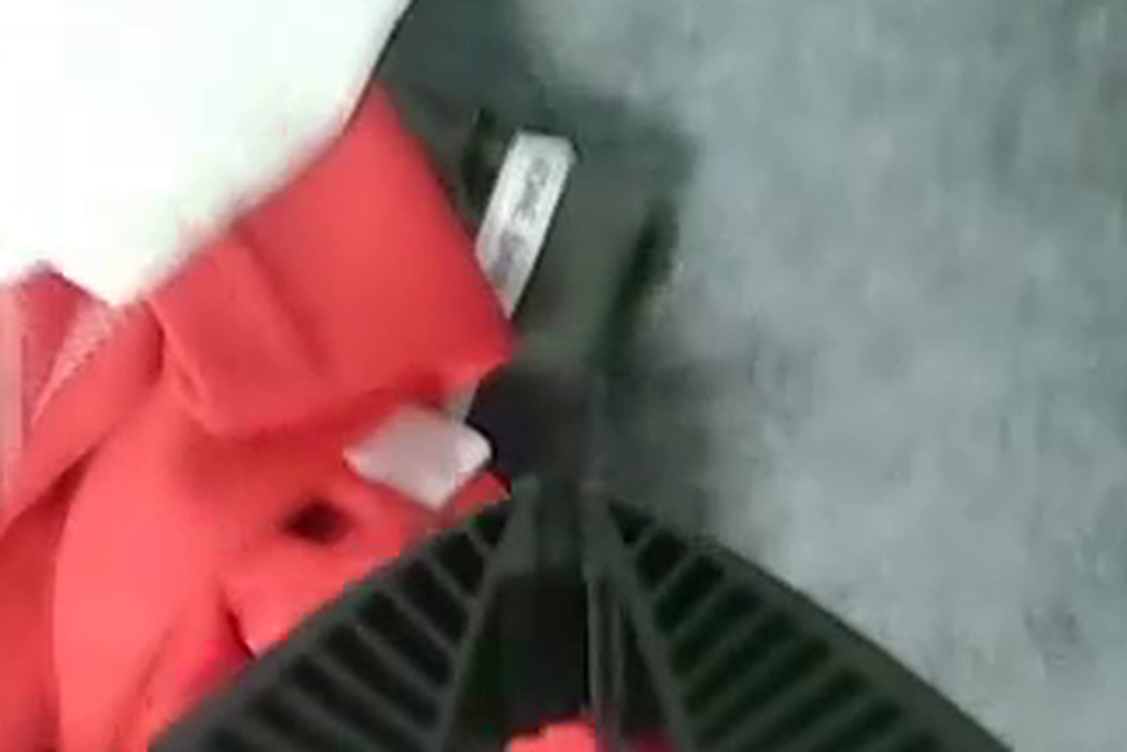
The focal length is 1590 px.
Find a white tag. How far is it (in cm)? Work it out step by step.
Location: (418, 456)
Opposite edges: (375, 430), (472, 479)
Size in the image = sqrt((472 - 375)^2 + (479 - 430)^2) = 109 px
Physical size ≈ 1.4 cm
Distance from the camera = focal length * physical size / size in the image = 1590 * 1.4 / 109 = 20.4 cm
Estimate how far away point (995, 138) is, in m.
0.25
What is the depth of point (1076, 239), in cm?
25.6
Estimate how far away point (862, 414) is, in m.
0.26
